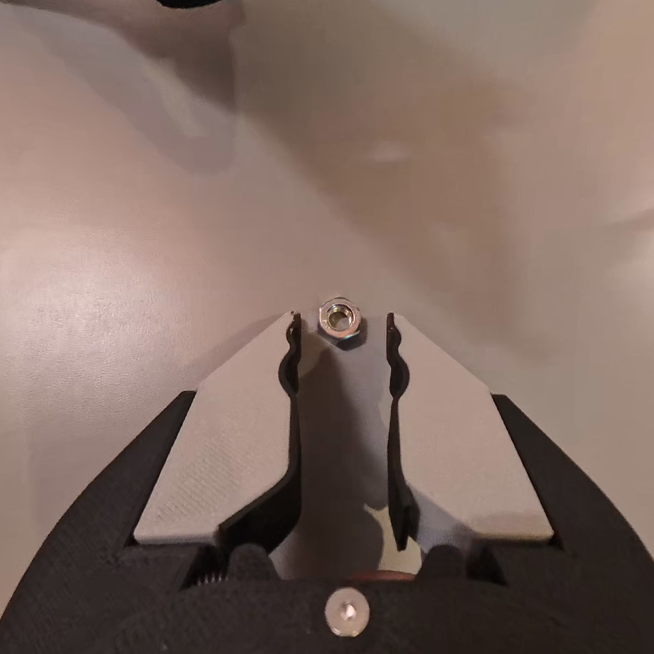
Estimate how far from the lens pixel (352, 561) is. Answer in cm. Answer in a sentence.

The range from the camera to pixel (352, 561) is 13.2 cm.

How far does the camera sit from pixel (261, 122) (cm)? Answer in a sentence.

Measured from the camera, pixel (261, 122) is 18.3 cm away.

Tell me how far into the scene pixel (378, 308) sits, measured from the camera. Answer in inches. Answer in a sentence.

Pixel (378, 308) sits 6.3 in from the camera.

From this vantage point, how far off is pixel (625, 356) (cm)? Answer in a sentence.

The depth of pixel (625, 356) is 16.3 cm.

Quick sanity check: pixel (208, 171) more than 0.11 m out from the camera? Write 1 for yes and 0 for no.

1

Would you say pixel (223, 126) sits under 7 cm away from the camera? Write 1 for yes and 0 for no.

0

